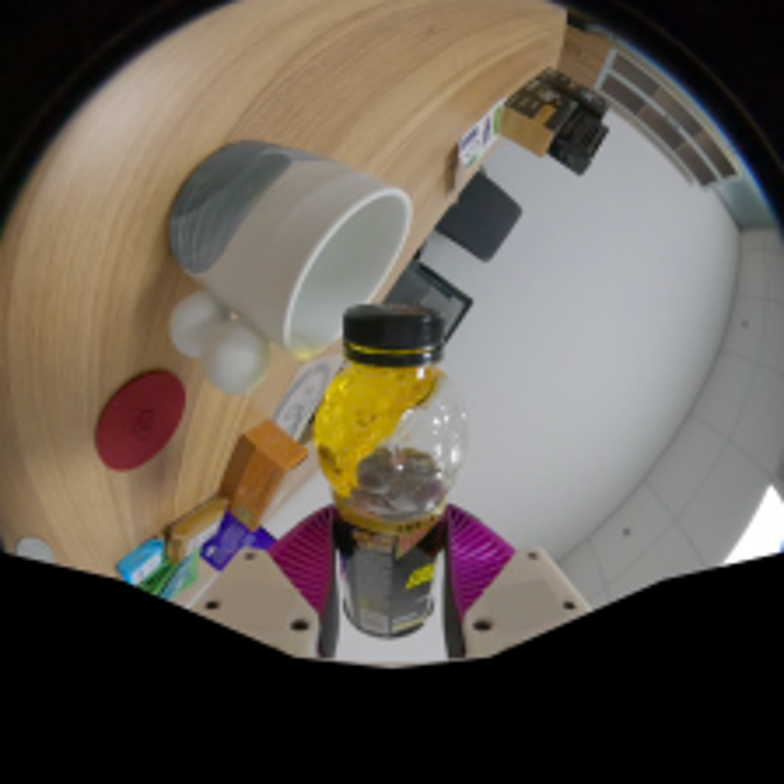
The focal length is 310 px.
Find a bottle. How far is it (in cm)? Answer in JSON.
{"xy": [390, 425], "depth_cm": 9.4}
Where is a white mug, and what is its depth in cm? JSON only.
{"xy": [278, 239], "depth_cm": 8.5}
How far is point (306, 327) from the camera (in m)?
0.146
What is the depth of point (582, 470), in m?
1.652
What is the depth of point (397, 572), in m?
0.113
